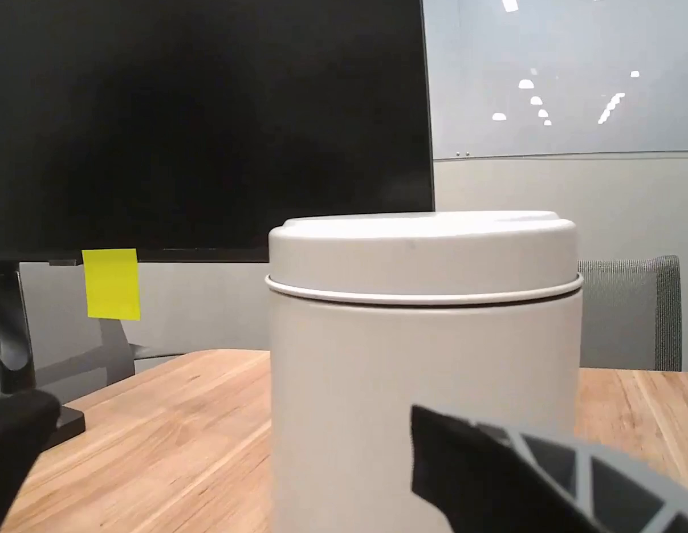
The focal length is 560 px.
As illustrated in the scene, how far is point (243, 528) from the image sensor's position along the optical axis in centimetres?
46.5

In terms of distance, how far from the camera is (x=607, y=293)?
3.588 ft

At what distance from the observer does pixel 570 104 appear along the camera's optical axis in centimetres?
257.0

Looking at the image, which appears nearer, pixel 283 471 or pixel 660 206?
pixel 283 471

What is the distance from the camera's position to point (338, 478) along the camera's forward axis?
26.5 cm

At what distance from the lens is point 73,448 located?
0.608 m

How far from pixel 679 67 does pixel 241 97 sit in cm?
258.0

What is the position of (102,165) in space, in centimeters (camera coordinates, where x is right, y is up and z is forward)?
(-24.4, 10.6, 53.6)

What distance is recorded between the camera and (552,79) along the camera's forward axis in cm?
257.8

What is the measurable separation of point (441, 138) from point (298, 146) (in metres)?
2.398

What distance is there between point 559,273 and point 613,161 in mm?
2567

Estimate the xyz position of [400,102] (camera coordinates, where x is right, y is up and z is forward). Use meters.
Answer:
(0.046, 0.127, 0.439)

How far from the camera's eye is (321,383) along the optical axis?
26.5 cm

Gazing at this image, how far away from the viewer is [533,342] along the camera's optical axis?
0.257 m

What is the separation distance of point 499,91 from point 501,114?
4.29 inches

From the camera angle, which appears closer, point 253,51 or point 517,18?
point 253,51

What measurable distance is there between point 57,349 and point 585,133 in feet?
7.725

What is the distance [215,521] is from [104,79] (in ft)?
1.440

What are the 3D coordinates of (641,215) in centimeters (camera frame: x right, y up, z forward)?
(131.1, 22.3, 253.2)

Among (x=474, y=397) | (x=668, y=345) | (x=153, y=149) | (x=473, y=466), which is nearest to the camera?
(x=473, y=466)

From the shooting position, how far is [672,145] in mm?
2458

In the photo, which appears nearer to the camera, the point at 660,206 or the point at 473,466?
the point at 473,466

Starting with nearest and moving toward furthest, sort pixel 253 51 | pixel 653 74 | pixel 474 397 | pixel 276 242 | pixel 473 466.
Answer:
1. pixel 473 466
2. pixel 474 397
3. pixel 276 242
4. pixel 253 51
5. pixel 653 74
